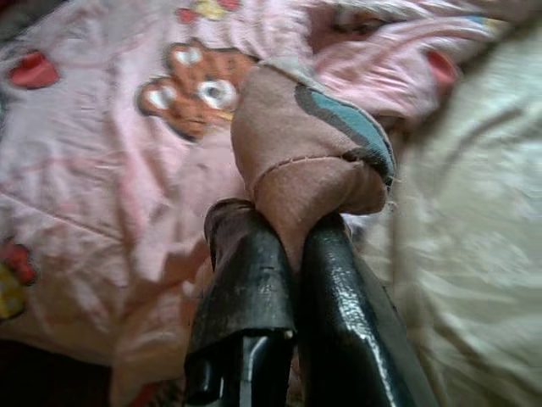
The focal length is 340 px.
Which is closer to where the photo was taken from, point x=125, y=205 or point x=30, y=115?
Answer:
Point x=125, y=205 sits closer.
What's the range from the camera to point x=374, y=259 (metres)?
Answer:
That's 0.327 meters.
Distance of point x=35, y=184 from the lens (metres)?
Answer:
Roughly 0.395 meters.
